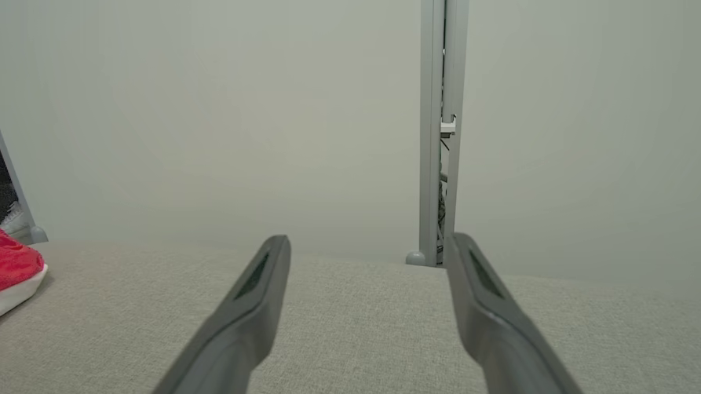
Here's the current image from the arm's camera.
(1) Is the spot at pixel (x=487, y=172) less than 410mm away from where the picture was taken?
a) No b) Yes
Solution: a
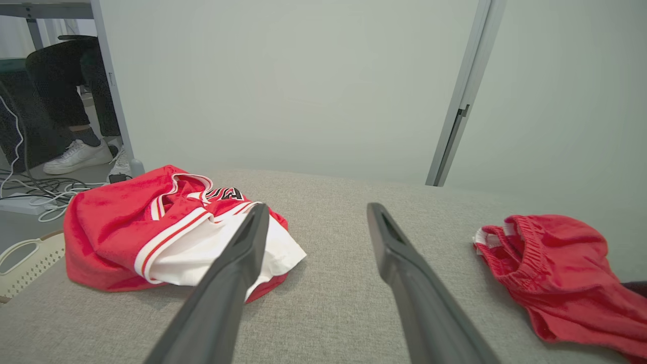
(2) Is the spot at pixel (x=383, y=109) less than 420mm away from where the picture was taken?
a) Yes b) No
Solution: b
